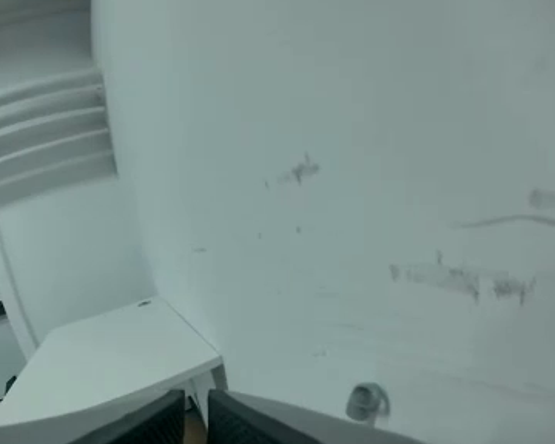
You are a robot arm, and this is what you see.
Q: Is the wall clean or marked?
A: The wall is marked with dark scuffs.
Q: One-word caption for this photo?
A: Wall
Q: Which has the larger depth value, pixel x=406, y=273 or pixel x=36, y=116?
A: pixel x=36, y=116
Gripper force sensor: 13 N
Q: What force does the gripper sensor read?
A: 13 N
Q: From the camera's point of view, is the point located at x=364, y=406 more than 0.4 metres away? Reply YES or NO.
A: NO
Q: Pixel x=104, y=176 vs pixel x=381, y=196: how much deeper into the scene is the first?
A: 1.201 metres
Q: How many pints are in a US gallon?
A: 8 pints
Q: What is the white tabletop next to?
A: The white wall
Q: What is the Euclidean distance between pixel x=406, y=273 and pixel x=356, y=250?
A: 0.040 metres
